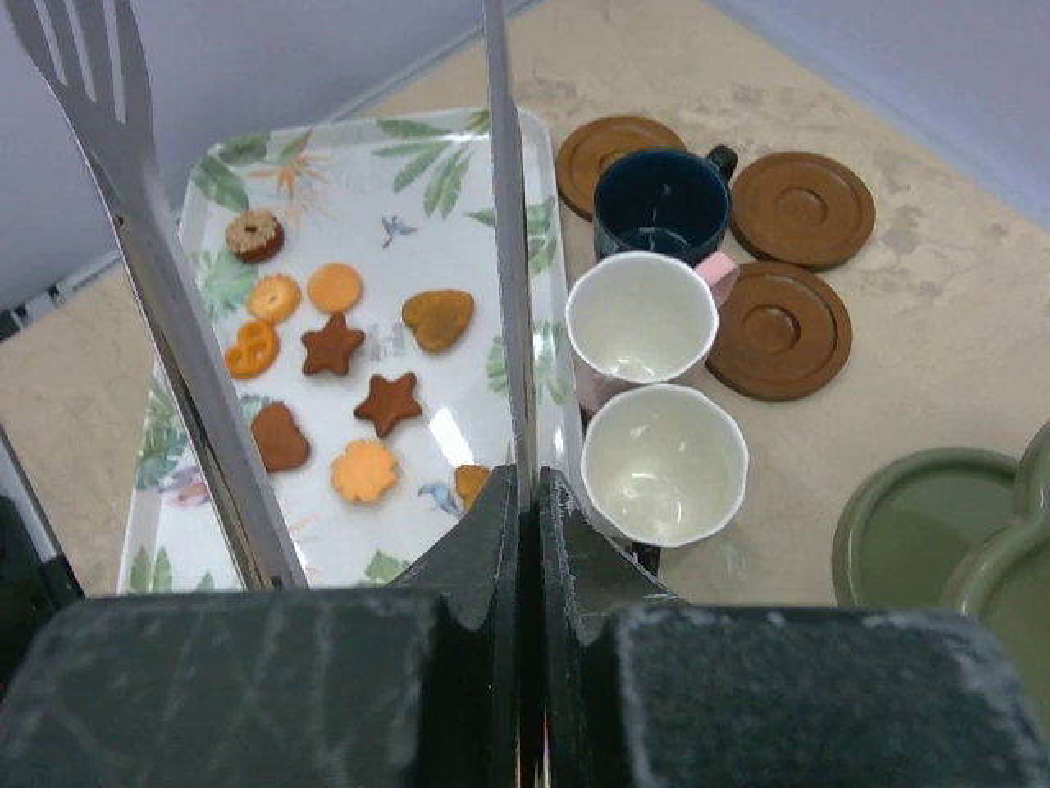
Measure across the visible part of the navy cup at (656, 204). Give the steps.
Actual size: about 8.7 cm
Endpoints: (594, 199), (728, 211)
Apparent size = sqrt((728 - 594)^2 + (211 - 199)^2) = 135 px
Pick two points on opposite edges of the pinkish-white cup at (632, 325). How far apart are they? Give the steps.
Actual size: about 8.2 cm
Endpoints: (571, 345), (713, 299)
Apparent size = sqrt((713 - 571)^2 + (345 - 299)^2) = 149 px
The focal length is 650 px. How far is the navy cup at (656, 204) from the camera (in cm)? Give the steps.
Depth = focal length * actual size / apparent size = 650 * 8.7 / 135 = 41.9 cm
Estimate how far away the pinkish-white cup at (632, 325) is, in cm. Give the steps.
Depth = focal length * actual size / apparent size = 650 * 8.2 / 149 = 35.8 cm
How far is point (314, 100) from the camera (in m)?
0.604
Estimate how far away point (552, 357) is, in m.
0.463
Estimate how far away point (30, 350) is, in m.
0.505
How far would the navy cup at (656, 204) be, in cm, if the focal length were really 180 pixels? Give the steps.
Depth = focal length * actual size / apparent size = 180 * 8.7 / 135 = 11.6 cm
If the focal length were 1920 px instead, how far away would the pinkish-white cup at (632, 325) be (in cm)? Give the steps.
Depth = focal length * actual size / apparent size = 1920 * 8.2 / 149 = 105.7 cm
